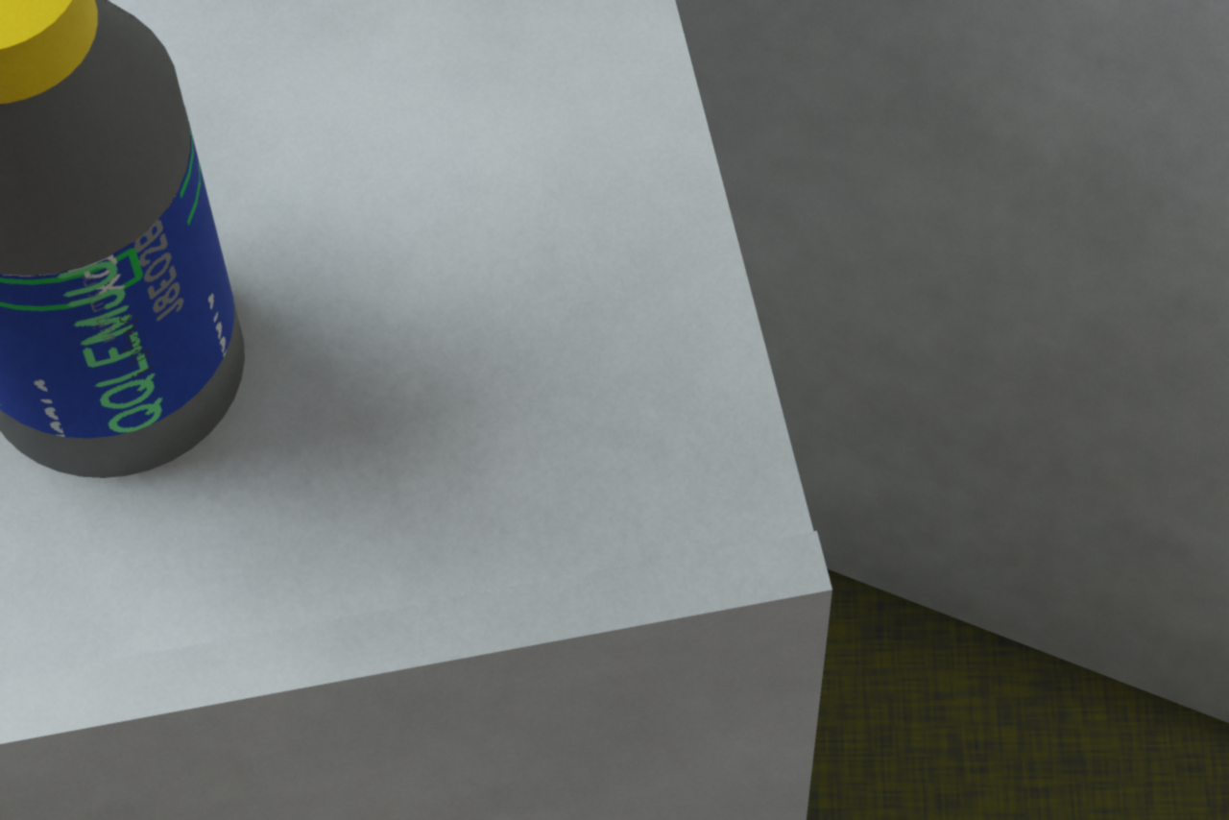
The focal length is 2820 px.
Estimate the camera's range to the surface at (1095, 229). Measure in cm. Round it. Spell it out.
ninety centimetres
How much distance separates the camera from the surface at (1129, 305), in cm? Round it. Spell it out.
ninety-two centimetres
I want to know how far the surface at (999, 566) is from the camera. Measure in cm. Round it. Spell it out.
one hundred eleven centimetres
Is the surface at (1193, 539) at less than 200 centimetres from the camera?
yes
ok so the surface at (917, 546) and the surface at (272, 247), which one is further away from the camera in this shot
the surface at (917, 546)
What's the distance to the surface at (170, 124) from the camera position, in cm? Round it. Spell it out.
forty-five centimetres
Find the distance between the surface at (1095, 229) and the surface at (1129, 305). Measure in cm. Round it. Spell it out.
four centimetres
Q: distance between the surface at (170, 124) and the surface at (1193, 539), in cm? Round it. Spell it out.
sixty-five centimetres
